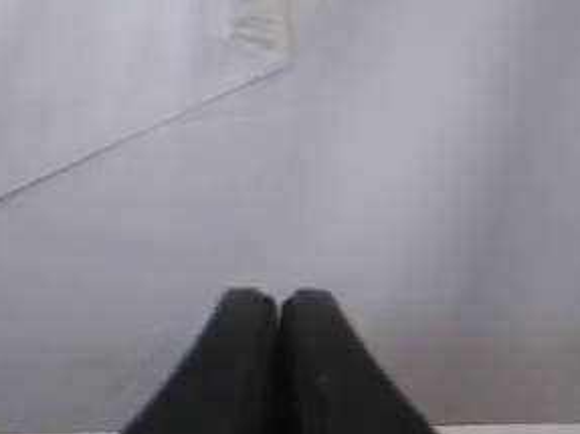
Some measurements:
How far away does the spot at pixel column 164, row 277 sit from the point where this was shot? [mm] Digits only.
1227

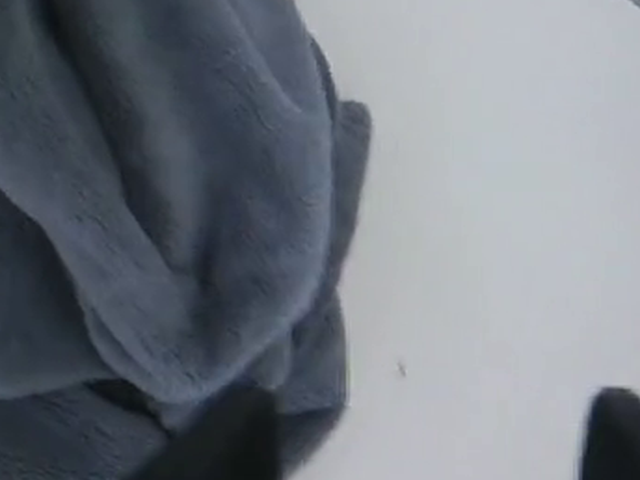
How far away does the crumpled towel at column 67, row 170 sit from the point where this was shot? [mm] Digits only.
275

